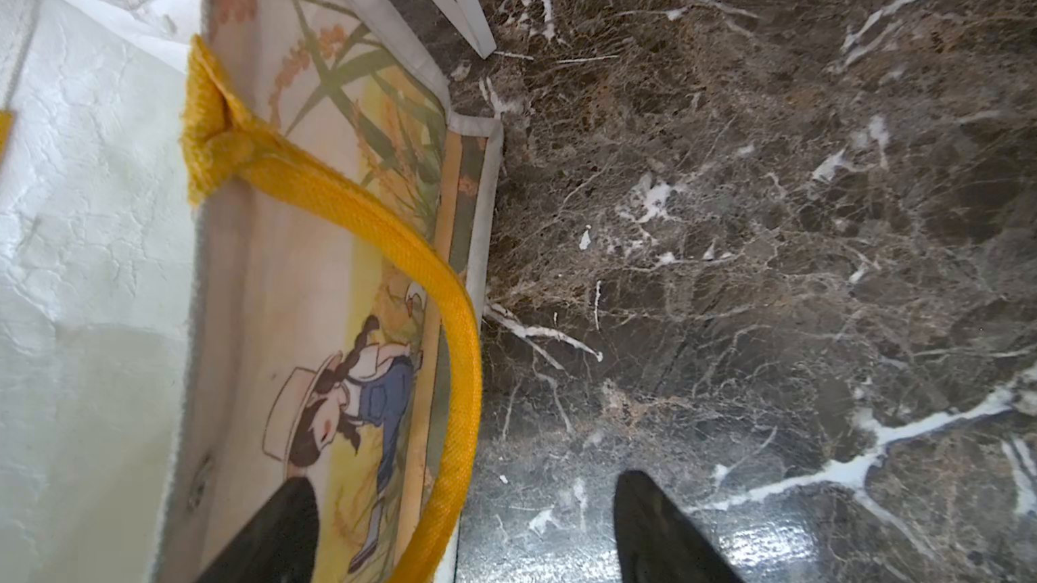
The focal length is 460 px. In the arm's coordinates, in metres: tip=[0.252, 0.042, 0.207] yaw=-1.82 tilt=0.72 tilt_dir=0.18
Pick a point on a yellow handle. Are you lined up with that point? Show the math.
Yellow handle: pixel (231, 139)
Where the gripper would land if it went straight down: (572, 381)
Offset right in the picture: about -0.051 m
Offset up in the picture: about 0.074 m
Picture right, in the arm's axes = (cos(yaw), sin(yaw)) = (cos(-1.82), sin(-1.82)) = (-0.247, -0.969)
Picture up, in the arm's axes = (-sin(yaw), cos(yaw)) = (0.969, -0.247)
Move = offset right * picture right + offset up * picture up = -0.051 * (-0.247, -0.969) + 0.074 * (0.969, -0.247) = (0.084, 0.031) m
Goal = tip + move = (0.252, 0.042) + (0.084, 0.031) = (0.336, 0.073) m
Distance to move = sqrt(0.084^2 + 0.031^2) = 0.090 m
Lined up (within 0.02 m)? 0.090 >= 0.02, so no
